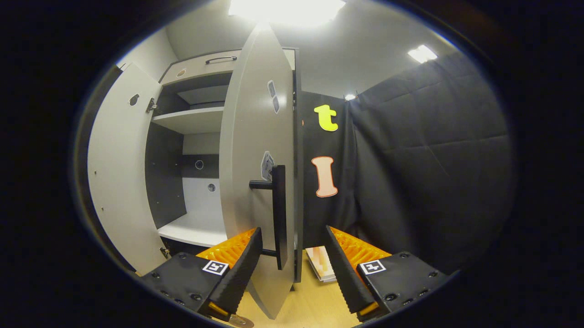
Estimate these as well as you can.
### Which is nearest the camera out of point 180,101 and point 384,152?
It looks like point 180,101 is nearer.

### Say which is more distant from the camera: point 330,269 or point 360,195.
The farther one is point 360,195.

### quick q: point 202,92 farther from cam than point 409,134? Yes or no?
No

### What's the range from the camera to point 374,97, in inches?
It's roughly 32.7 in from the lens.

### Give the 3D distance separating point 330,269 and point 180,101. Answer in inches.
I get 41.6 in.

### Using depth, how far is point 374,97 from point 202,92, in inches?
Roughly 42.2 in.

